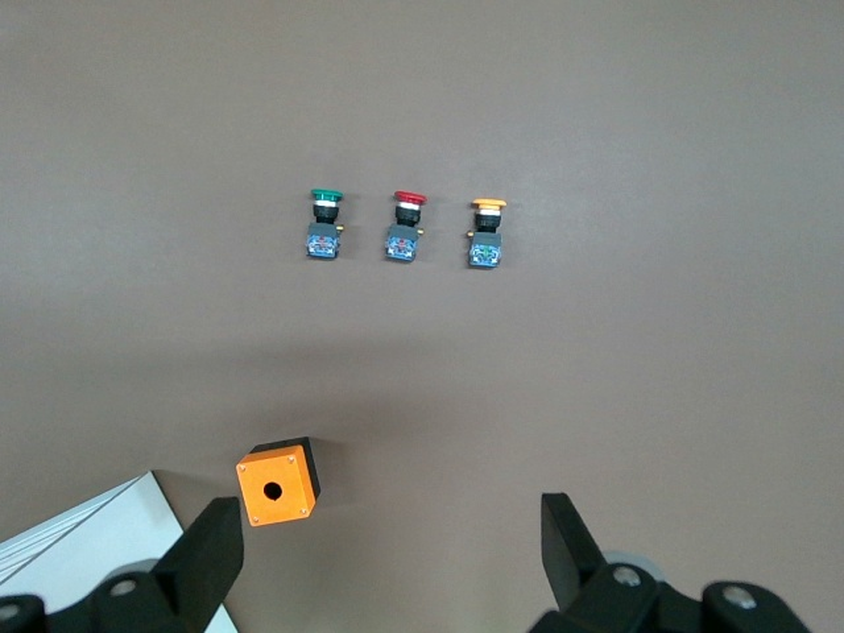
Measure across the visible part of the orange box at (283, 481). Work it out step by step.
Real span ~ 8.7 cm
Edge pixels: (240, 491), (315, 475)
Span in the image = sqrt((315 - 240)**2 + (491 - 475)**2) = 77 px
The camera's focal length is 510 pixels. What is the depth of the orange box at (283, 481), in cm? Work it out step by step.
Depth = focal length * real span / span in the image = 510 * 8.7 / 77 = 57.6 cm
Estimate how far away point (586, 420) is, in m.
0.636
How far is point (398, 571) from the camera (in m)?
0.666
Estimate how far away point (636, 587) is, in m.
0.100
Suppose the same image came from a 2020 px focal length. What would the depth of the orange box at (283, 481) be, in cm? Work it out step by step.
Depth = focal length * real span / span in the image = 2020 * 8.7 / 77 = 228.2 cm
